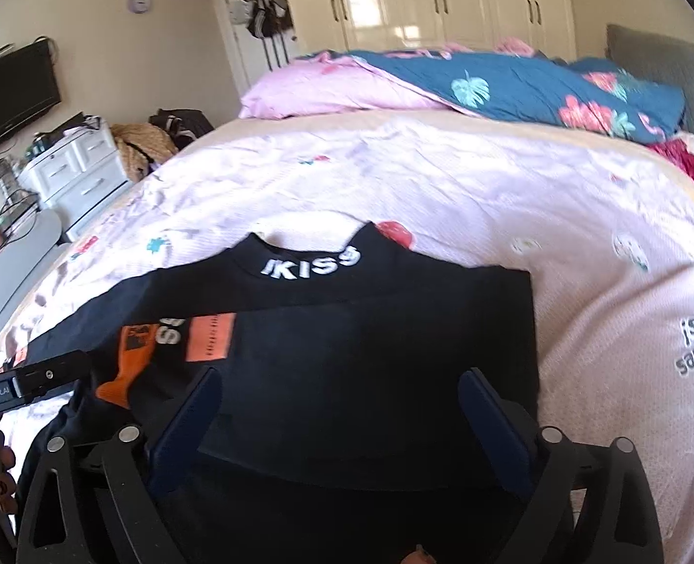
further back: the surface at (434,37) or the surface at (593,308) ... the surface at (434,37)
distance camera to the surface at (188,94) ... 2.044 m
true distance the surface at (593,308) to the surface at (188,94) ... 3.003 m
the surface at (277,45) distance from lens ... 2.388 m
